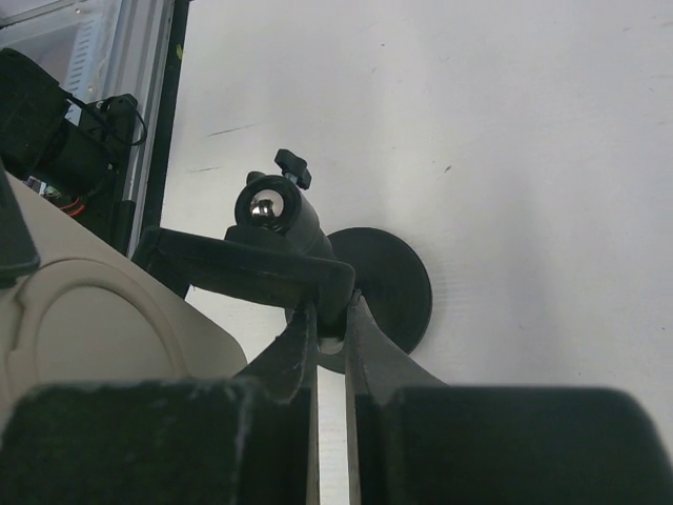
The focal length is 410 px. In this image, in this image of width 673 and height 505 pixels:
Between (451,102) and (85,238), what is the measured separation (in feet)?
1.07

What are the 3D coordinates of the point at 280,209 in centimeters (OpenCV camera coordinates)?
(-2.1, -1.7, 14.8)

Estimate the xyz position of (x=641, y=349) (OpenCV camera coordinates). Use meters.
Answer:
(0.193, 0.058, 0.258)

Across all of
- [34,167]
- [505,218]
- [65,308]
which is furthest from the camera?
[34,167]

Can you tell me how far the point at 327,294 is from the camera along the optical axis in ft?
0.42

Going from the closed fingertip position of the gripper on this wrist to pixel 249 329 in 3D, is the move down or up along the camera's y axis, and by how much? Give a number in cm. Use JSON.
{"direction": "down", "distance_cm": 4.1}

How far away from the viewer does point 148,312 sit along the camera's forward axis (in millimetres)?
106

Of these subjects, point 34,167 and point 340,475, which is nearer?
point 340,475

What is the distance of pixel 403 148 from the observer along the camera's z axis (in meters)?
0.35

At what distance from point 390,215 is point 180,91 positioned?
28.5 cm

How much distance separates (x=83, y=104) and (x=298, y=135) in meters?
0.21

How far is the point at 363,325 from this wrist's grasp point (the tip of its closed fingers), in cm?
3.8

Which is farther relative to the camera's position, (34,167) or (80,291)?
(34,167)

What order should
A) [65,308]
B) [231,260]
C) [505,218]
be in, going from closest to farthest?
1. [65,308]
2. [231,260]
3. [505,218]

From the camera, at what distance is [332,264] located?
130mm

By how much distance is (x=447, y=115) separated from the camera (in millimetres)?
348

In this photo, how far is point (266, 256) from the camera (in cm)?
13.2

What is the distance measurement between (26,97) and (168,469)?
1.302 feet

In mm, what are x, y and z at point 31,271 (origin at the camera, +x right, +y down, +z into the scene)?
(-56, 3, 74)

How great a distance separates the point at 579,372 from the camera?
0.26 m

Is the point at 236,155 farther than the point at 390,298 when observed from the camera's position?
Yes

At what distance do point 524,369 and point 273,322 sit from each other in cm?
18.6

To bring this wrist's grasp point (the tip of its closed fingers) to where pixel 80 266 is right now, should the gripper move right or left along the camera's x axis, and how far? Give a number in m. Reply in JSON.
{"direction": "left", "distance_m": 0.055}

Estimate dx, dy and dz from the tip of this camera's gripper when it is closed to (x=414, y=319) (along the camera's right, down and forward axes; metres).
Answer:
(0.056, 0.026, 0.143)

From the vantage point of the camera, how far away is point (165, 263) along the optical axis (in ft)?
0.45

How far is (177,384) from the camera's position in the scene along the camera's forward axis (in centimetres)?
3.5

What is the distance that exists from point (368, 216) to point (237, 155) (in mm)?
150
